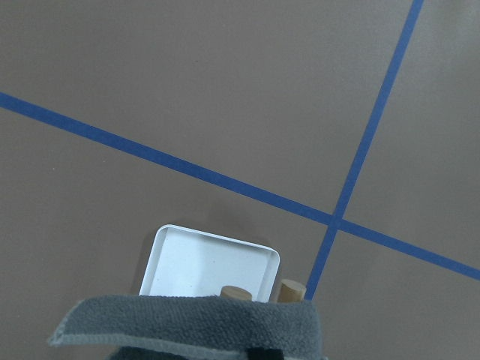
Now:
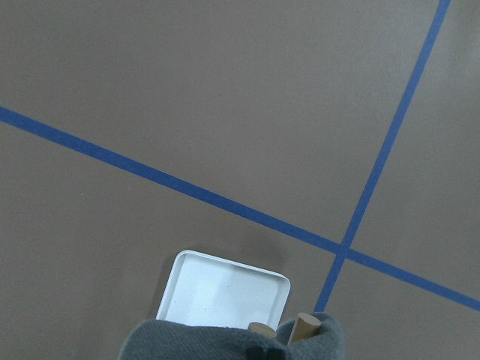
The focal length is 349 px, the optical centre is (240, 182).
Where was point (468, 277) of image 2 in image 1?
[468, 247]
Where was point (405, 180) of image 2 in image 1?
[398, 146]
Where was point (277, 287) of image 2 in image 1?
[267, 261]
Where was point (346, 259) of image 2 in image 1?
[338, 231]
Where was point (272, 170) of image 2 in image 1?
[256, 139]
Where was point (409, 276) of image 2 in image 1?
[405, 247]
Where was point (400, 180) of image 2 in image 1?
[393, 146]
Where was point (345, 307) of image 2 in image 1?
[339, 282]
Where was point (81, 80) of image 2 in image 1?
[48, 47]
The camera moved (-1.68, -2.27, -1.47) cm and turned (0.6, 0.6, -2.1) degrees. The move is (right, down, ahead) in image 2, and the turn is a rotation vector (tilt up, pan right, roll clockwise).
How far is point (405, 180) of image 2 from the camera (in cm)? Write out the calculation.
In image 1: (398, 146)
Lens distortion: small
With the camera's turn undone = (398, 146) rotated by (-0.6, -0.6, 2.1) degrees = (395, 156)
Disparity in y = 156 - 180 = -24 px
Pixels from centre = 156 - 182 = -26 px
Depth = (focal length * move down - pixels from centre * move ahead) / disparity = (349 * (-2.27) - (-26) * (-1.47)) / (-24) = (-792.23 - 38.22) / (-24) = -830.45 / (-24) = 34.6 cm
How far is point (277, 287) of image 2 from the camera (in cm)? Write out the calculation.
In image 1: (267, 261)
Lens distortion: small
With the camera's turn undone = (267, 261) rotated by (-0.6, -0.6, 2.1) degrees = (260, 266)
Disparity in y = 266 - 287 = -21 px
Pixels from centre = 266 - 182 = 84 px
Depth = (focal length * move down - pixels from centre * move ahead) / disparity = (349 * (-2.27) - 84 * (-1.47)) / (-21) = (-792.23 - (-123.48)) / (-21) = -668.75 / (-21) = 31.8 cm
